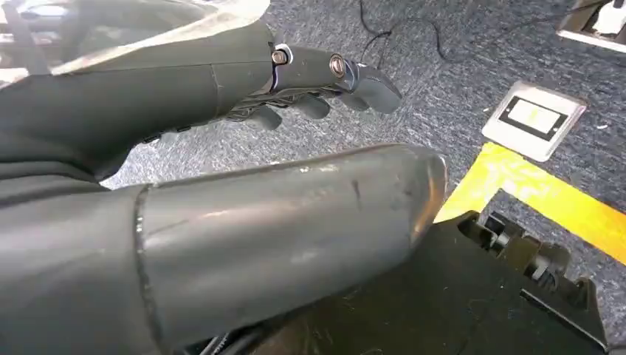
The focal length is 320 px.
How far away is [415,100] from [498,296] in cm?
55.6

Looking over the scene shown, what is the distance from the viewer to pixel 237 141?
0.85 metres

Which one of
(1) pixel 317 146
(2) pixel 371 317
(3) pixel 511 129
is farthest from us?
(1) pixel 317 146

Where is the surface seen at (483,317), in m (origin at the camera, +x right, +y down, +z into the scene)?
(0.060, 0.051, 0.115)

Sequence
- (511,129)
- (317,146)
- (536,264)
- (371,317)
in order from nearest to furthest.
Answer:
(371,317), (536,264), (511,129), (317,146)

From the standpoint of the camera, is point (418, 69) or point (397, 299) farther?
point (418, 69)

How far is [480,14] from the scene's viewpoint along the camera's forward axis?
61.2cm

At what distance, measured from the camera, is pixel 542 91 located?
0.53 m

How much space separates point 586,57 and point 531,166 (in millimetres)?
199

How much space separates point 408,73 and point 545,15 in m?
0.25

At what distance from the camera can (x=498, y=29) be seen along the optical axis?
23.13 inches

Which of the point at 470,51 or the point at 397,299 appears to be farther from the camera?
the point at 470,51

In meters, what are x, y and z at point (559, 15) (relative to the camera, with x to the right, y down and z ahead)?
(0.419, -0.284, 0.545)

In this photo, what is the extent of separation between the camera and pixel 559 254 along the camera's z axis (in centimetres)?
18.5

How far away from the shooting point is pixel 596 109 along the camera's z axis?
0.49m

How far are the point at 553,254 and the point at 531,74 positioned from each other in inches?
19.12

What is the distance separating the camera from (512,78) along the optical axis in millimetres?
554

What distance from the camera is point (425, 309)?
0.354 ft

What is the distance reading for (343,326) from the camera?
9.1cm

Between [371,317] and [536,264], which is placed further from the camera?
[536,264]

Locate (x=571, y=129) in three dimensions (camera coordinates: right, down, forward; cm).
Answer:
(40.1, -7.8, 49.7)

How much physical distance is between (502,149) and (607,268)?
0.22 metres

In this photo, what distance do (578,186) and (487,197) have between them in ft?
0.41
